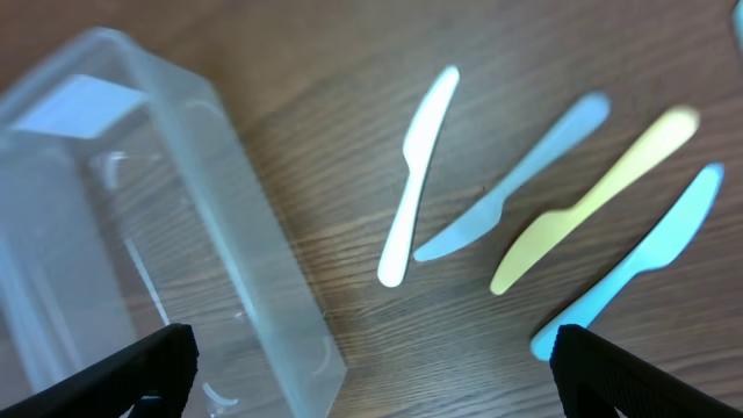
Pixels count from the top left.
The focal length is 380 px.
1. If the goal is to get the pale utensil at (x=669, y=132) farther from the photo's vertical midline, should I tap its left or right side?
left
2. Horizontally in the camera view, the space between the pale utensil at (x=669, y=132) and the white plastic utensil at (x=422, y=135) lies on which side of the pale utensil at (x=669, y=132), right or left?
left
